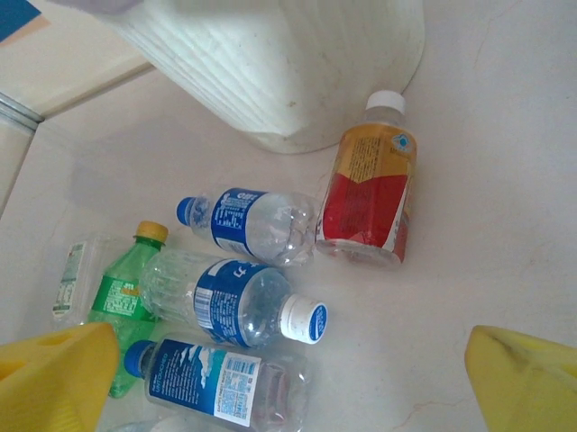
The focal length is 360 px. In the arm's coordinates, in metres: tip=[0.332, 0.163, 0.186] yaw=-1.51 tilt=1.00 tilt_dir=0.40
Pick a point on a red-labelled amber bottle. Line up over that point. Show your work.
Red-labelled amber bottle: pixel (370, 193)
Where the gripper would land: (413, 369)
Error right in the image: about -0.003 m
Error up in the image: about 0.102 m
Image right, in the arm's axes = (cos(yaw), sin(yaw)) = (cos(-1.51), sin(-1.51)) = (0.061, -0.998)
Image up, in the arm's axes = (-sin(yaw), cos(yaw)) = (0.998, 0.061)
Move = error right * image right + error up * image up = -0.003 * (0.061, -0.998) + 0.102 * (0.998, 0.061) = (0.102, 0.009) m
New position = tip + move = (0.332, 0.163) + (0.102, 0.009) = (0.434, 0.172) m
Length of the move = sqrt(0.102^2 + 0.009^2) = 0.102 m
Lined up already (within 0.02 m)? 0.102 >= 0.02, so no
